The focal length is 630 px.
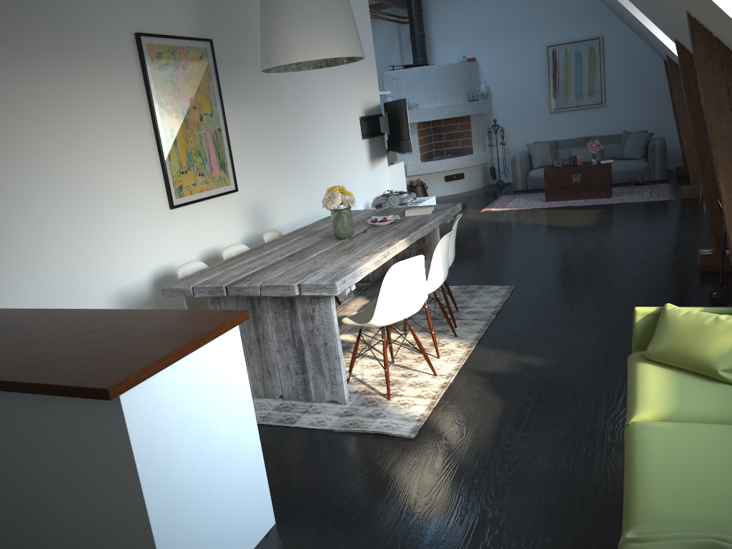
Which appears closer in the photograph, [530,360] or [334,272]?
[334,272]

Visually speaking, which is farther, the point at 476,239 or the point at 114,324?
the point at 476,239

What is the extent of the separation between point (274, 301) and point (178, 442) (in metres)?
1.57

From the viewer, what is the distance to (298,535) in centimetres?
253

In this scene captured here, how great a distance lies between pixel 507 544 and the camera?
232cm

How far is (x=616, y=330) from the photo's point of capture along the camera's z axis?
420cm

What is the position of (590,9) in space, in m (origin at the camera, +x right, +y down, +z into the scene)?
(3.88, -4.57, 10.94)

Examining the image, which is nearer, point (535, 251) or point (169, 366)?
point (169, 366)

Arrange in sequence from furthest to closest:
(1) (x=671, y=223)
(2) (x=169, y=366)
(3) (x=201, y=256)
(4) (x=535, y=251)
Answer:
(1) (x=671, y=223) > (4) (x=535, y=251) > (3) (x=201, y=256) > (2) (x=169, y=366)

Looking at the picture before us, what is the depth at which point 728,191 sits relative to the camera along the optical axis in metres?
3.13

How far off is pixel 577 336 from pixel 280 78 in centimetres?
352

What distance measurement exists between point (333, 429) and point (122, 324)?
1.34 metres

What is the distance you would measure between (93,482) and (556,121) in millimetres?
11123

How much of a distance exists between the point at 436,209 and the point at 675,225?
11.0 feet

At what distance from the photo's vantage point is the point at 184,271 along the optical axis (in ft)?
13.5

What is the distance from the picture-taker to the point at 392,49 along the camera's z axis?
1232cm

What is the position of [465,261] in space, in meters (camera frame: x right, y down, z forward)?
(1.03, -0.14, 6.59)

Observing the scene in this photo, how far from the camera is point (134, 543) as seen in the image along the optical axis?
6.72 feet

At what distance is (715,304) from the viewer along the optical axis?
4.43m

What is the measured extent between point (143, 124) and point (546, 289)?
3.37 metres

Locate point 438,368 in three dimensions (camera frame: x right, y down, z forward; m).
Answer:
(0.45, 0.59, 3.95)

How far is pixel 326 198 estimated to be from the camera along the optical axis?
4.27 metres

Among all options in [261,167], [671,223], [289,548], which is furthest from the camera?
[671,223]
